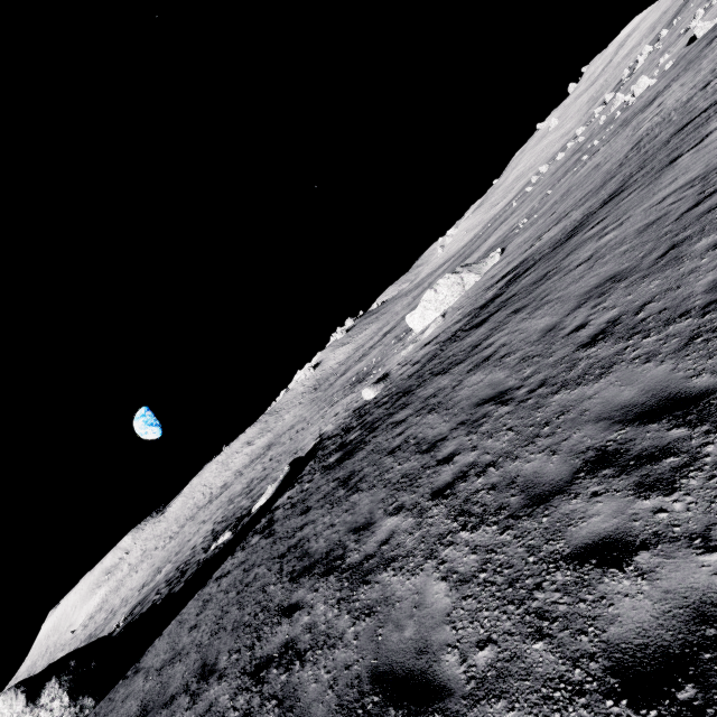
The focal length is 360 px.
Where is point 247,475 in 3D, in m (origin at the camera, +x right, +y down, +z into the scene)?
(-15.83, 16.62, 50.91)

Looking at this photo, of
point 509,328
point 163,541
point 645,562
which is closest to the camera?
point 645,562

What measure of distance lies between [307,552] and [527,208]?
45.4m

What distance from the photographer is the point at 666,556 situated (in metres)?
2.90

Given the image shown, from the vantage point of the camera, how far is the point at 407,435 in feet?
35.2

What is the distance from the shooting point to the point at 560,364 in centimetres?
709

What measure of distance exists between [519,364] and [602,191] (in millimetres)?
15455

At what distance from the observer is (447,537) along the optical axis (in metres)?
5.23

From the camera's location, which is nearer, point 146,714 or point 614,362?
point 614,362

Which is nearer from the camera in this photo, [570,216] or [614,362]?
[614,362]

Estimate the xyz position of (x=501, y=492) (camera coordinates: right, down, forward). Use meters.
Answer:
(2.05, 1.93, 5.16)

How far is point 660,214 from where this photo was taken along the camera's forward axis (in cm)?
963

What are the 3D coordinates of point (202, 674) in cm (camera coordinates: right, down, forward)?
(-316, 640, 725)

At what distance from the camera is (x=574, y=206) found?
2105 cm

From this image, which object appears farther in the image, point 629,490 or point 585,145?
point 585,145

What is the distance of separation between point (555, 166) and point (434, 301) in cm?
4599

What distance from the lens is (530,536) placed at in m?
4.11

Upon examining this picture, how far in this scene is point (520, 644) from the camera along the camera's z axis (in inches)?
126

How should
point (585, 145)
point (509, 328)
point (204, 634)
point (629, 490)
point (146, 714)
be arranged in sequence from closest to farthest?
point (629, 490) < point (146, 714) < point (204, 634) < point (509, 328) < point (585, 145)

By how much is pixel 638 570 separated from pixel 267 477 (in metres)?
33.5

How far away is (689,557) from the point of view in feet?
9.10

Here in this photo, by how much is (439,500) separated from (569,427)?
2440 mm

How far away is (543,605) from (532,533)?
884mm
